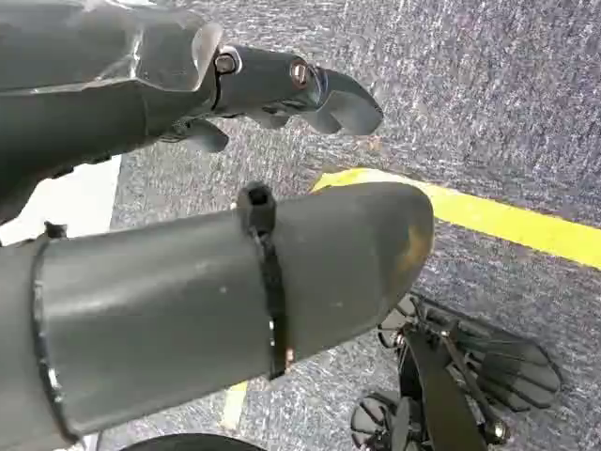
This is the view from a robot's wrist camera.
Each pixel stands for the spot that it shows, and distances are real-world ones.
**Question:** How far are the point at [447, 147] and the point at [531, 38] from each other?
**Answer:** Looks like 16.3 cm.

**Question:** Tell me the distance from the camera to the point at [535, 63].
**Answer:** That's 53.9 cm.

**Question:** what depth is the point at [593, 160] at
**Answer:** Maybe 50.5 cm.

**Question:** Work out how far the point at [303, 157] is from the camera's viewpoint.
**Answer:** Looks like 75.2 cm.

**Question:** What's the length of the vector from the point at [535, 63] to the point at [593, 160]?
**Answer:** Looks like 14.1 cm.

